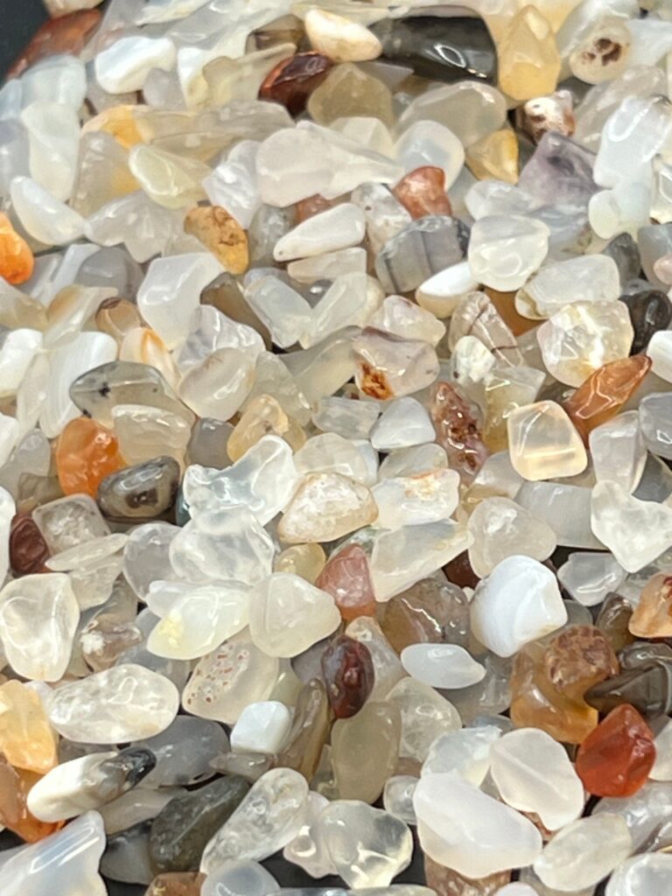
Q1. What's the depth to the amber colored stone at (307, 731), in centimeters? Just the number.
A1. 15.0

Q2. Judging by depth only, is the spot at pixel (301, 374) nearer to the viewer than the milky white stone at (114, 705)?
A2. No

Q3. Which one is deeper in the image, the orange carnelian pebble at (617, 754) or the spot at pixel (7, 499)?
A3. spot at pixel (7, 499)

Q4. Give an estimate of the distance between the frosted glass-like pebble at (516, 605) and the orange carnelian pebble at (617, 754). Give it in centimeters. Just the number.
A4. 1.6

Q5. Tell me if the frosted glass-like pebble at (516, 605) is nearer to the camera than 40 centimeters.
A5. Yes

